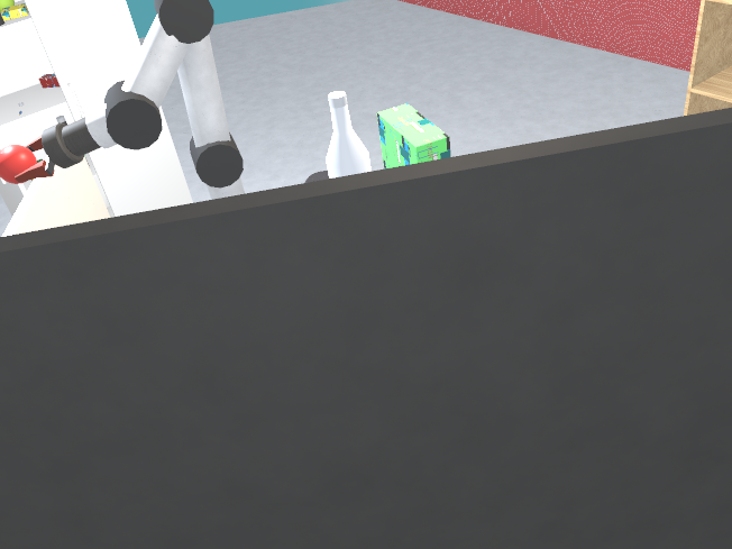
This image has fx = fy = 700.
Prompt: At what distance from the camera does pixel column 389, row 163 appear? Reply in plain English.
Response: 1.26 m.

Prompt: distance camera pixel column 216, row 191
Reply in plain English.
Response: The depth is 1.35 m.

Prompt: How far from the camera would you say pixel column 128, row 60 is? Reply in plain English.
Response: 2.64 m or so.

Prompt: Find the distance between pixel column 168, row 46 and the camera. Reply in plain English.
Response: Approximately 1.15 m.

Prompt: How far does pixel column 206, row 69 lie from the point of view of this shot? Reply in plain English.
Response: Its depth is about 1.21 m.

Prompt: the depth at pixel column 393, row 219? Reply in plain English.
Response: Pixel column 393, row 219 sits about 0.47 m away.

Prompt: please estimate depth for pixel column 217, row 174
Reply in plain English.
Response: It's about 1.31 m away.

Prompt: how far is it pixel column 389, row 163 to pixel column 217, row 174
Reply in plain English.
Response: 0.33 m or so.

